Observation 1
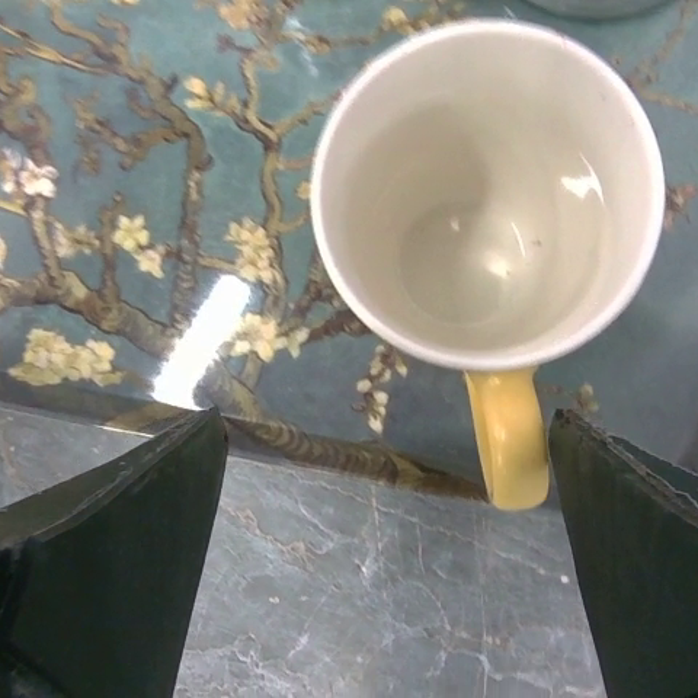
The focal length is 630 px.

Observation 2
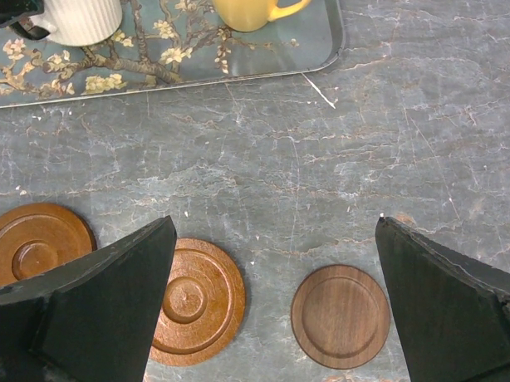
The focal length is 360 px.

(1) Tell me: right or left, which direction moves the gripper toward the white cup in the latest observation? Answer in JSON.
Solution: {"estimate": "left"}
